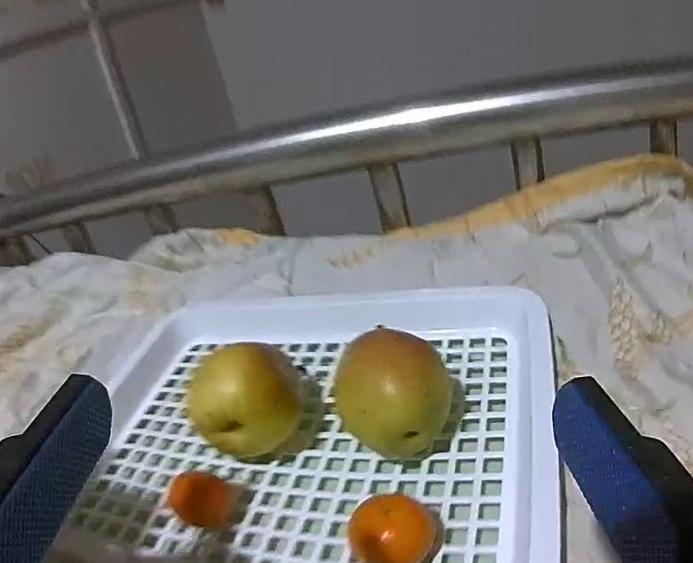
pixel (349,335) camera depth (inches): 16.2
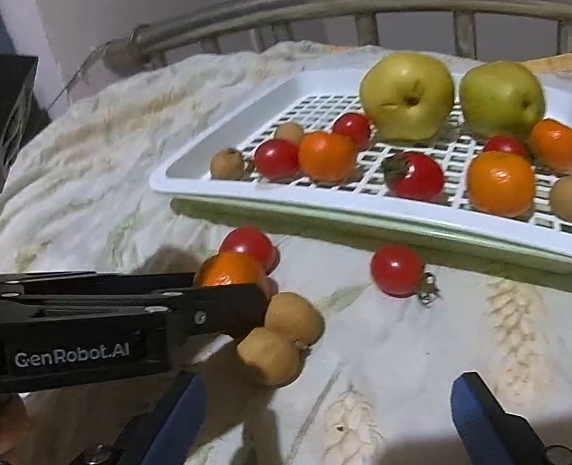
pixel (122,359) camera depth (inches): 3.8
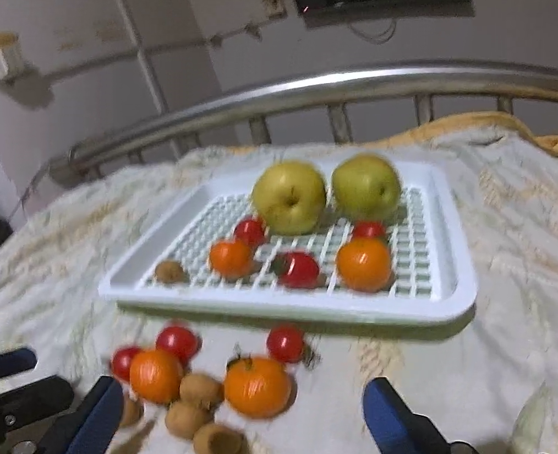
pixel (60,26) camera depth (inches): 28.3
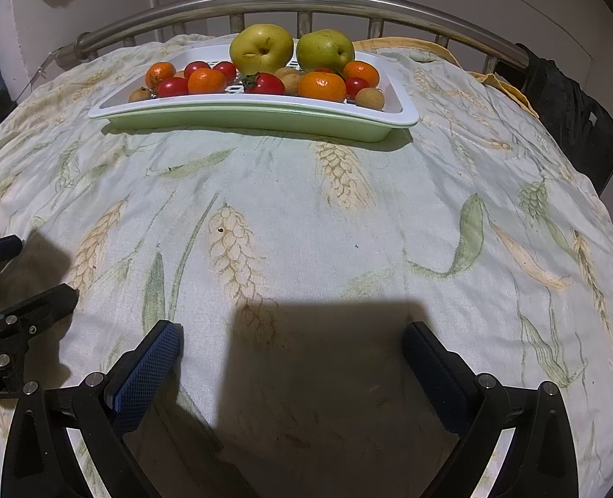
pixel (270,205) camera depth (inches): 5.9
